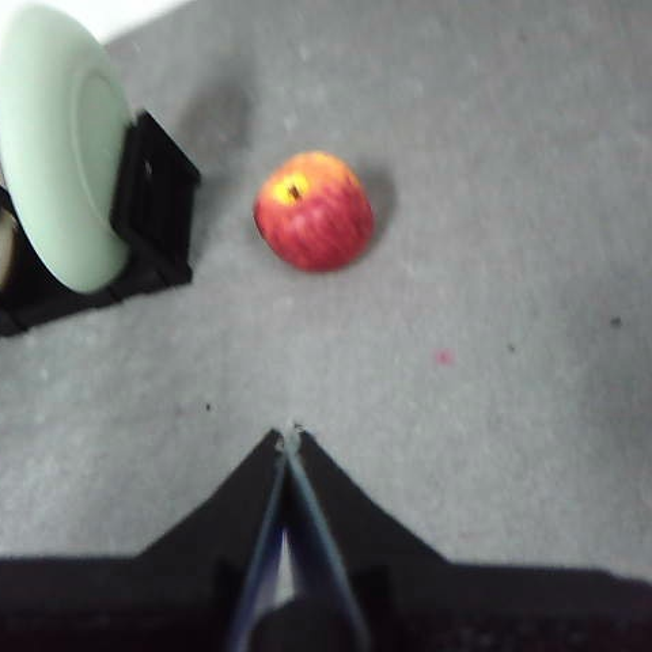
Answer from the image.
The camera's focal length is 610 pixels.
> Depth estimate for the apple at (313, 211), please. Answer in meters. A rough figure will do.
The apple at (313, 211) sits about 0.37m away.
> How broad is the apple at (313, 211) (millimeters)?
Somewhere near 68mm.
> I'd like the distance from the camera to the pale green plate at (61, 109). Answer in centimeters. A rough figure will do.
About 37cm from the camera.
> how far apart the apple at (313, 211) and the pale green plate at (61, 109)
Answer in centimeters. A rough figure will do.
16cm
